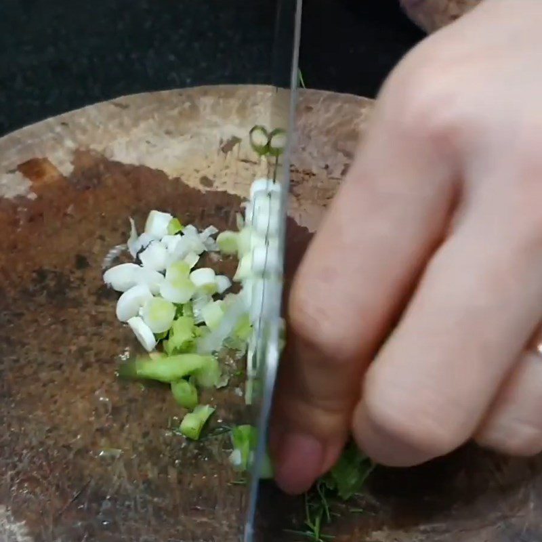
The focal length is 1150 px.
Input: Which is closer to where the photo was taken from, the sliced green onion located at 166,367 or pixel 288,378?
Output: Pixel 288,378.
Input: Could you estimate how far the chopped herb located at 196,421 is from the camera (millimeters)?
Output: 237 millimeters.
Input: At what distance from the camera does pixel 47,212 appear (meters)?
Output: 0.263 meters.
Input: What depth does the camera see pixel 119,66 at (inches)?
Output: 12.7 inches.
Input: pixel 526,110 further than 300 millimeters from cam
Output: No.
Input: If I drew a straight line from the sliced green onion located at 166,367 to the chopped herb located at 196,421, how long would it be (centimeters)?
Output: 1.3 centimeters.
